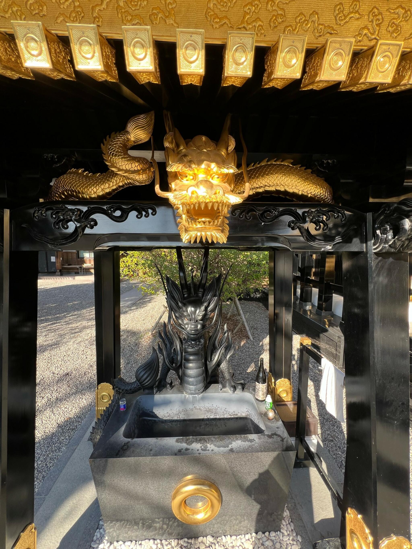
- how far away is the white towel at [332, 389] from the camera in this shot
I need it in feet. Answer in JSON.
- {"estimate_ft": 6.3}
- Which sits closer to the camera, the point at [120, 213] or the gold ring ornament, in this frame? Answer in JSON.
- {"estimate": "point at [120, 213]"}
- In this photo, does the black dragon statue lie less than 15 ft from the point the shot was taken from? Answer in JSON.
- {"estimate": true}
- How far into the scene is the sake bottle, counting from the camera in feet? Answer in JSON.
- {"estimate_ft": 6.5}
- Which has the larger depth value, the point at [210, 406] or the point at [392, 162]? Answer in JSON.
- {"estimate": "point at [210, 406]"}
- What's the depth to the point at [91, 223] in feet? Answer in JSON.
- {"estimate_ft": 3.6}
